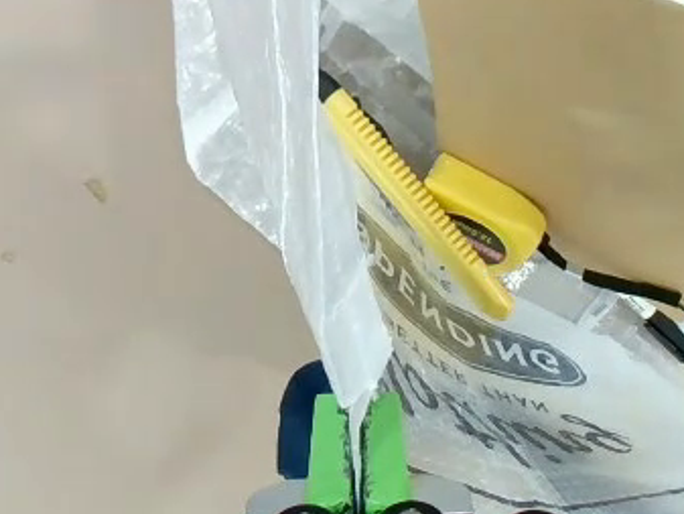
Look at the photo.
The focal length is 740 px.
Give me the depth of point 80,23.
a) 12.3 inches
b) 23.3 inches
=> a
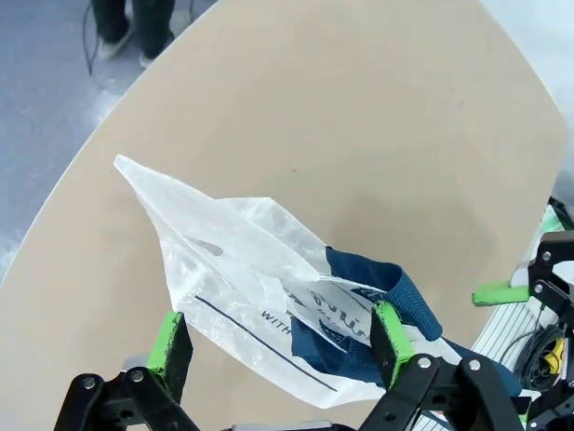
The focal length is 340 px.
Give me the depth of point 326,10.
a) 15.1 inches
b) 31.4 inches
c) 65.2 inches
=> a
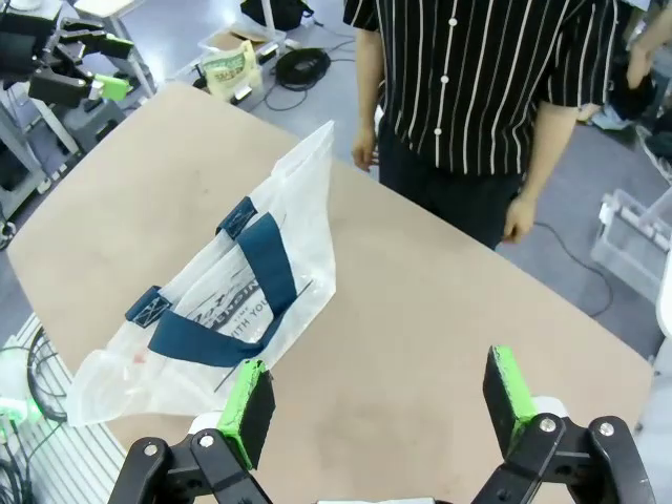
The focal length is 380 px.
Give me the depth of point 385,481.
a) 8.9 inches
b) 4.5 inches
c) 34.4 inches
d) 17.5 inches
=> d
